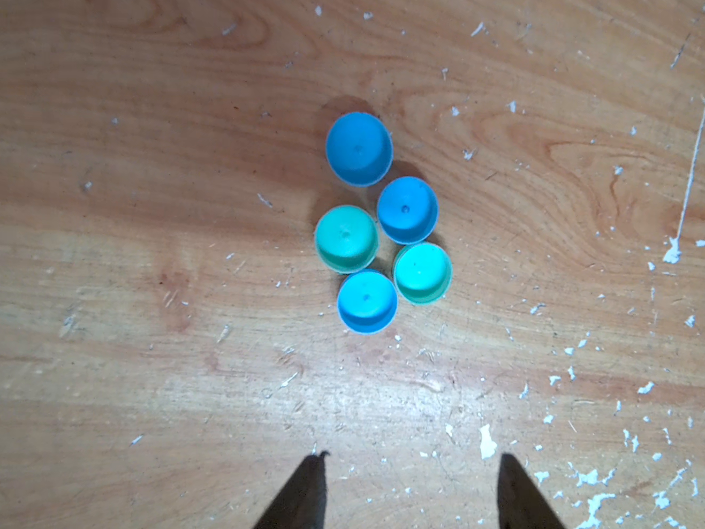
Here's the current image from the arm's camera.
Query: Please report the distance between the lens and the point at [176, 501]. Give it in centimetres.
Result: Roughly 17.8 cm from the viewpoint.
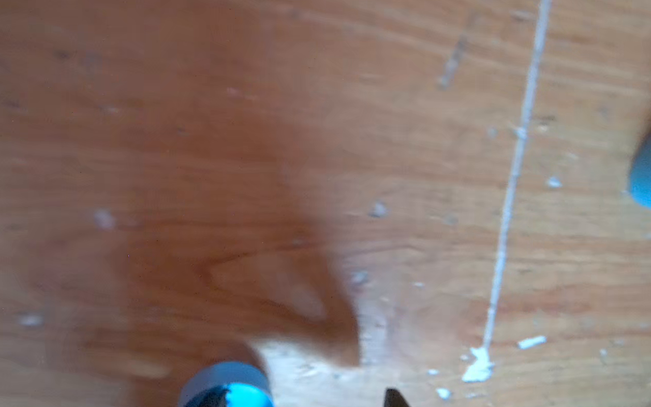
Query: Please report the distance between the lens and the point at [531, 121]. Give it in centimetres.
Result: Roughly 9.9 cm from the viewpoint.
